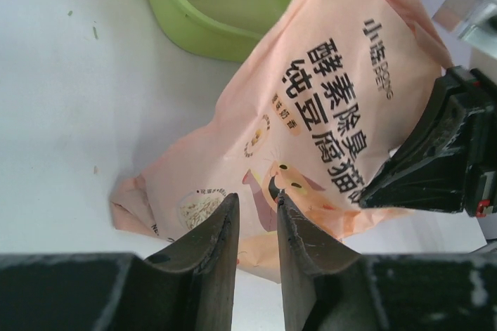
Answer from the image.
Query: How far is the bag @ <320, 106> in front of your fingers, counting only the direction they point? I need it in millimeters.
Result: 98 mm
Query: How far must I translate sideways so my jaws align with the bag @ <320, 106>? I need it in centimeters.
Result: 4.7 cm to the right
